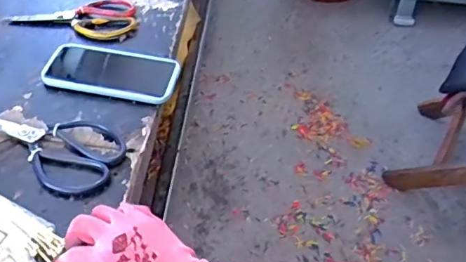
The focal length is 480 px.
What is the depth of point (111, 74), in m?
0.629
